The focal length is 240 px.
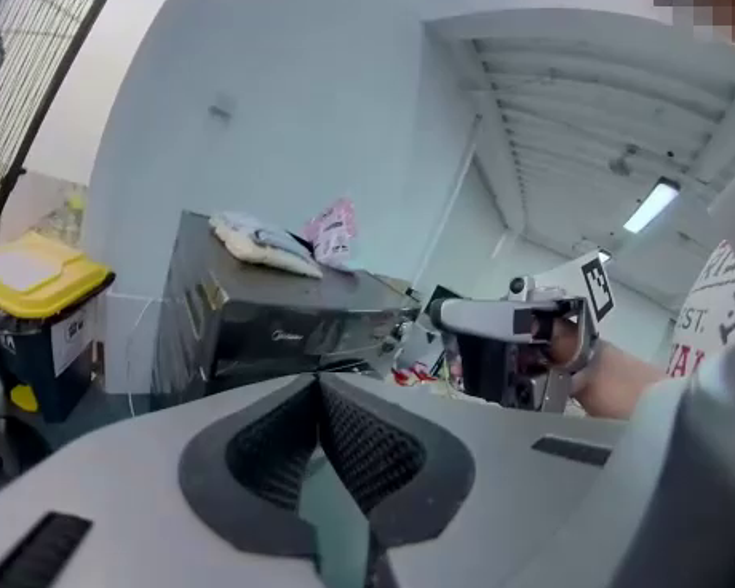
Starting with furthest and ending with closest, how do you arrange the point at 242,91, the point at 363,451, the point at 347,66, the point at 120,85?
the point at 347,66 → the point at 242,91 → the point at 120,85 → the point at 363,451

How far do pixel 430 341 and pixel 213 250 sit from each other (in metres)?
1.590

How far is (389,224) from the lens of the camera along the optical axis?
162.6cm

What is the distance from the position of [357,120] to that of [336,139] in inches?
6.66

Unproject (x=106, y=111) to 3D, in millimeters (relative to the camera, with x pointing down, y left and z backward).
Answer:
(-544, 773, -322)

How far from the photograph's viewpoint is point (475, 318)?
18.8cm

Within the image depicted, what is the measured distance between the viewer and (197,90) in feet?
1.609

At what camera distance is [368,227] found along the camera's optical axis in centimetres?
147.8

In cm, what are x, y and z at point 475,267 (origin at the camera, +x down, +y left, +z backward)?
(-42.0, -189.2, -417.5)

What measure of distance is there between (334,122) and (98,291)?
3.851ft

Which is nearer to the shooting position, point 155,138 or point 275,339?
point 275,339

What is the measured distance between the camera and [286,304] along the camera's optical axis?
334mm

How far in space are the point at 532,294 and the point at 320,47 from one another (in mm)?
1181

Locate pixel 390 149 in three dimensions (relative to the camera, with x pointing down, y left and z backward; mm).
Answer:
(-850, -169, -1293)

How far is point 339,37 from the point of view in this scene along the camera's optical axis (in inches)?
28.14

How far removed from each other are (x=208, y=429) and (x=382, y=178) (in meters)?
1.499

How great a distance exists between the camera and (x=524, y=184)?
10.846ft

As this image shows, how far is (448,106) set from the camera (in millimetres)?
1520

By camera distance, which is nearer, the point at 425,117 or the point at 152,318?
the point at 152,318

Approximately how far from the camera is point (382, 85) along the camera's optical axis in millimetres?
1015

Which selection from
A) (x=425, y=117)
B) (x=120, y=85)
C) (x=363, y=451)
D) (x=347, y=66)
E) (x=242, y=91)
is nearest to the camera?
(x=363, y=451)

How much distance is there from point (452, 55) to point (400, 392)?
2.186 metres

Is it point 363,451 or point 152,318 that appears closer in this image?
point 363,451
